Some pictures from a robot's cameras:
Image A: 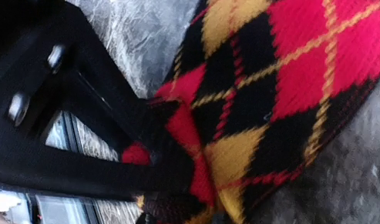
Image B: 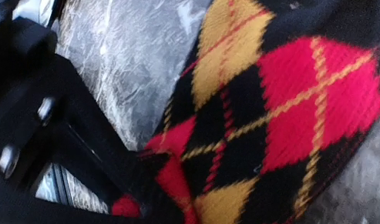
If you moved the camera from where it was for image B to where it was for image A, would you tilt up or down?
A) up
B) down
B) down
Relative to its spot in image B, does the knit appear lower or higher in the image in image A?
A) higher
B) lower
A) higher
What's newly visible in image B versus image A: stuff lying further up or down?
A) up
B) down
A) up
